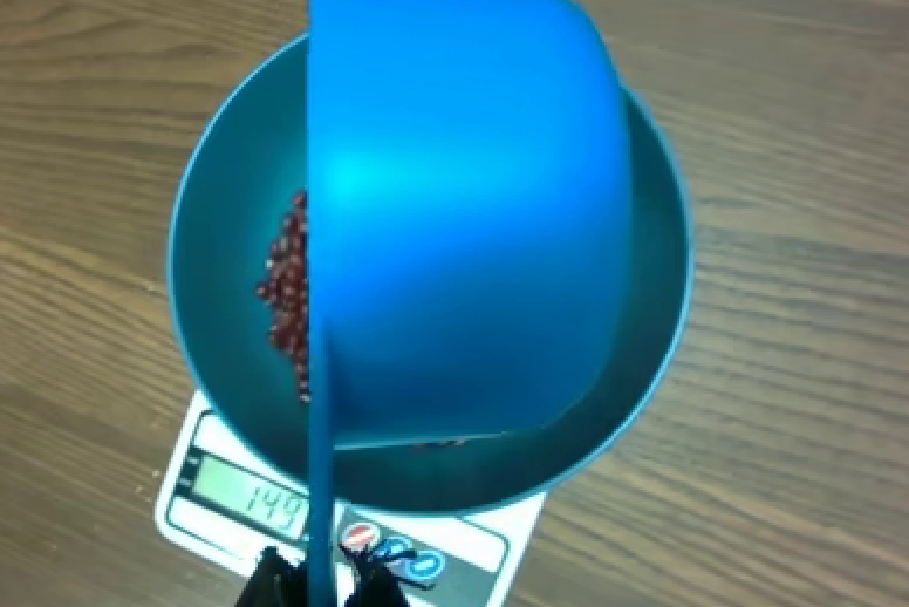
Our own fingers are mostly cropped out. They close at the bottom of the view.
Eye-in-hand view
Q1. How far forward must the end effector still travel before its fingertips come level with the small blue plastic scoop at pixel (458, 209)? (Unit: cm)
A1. 2.0

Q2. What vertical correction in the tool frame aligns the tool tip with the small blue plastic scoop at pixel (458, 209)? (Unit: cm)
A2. up: 4.5

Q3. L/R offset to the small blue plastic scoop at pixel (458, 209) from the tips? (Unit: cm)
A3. right: 1.4

